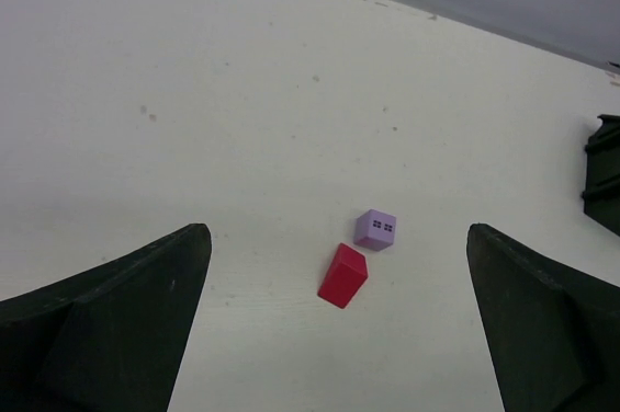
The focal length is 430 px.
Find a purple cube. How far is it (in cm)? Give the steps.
Position in the image: (375, 229)
Edges: (356, 227), (394, 233)
Span in the image = √((394 - 356)² + (233 - 227)²) = 38 px
Actual span ≈ 3.8 cm
Depth = focal length × actual span / span in the image = 430 × 3.8 / 38 = 43.0 cm
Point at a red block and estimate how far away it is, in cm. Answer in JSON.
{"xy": [342, 274], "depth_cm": 38.6}
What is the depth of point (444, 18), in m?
0.638
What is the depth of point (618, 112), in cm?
75.2
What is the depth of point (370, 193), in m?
0.460
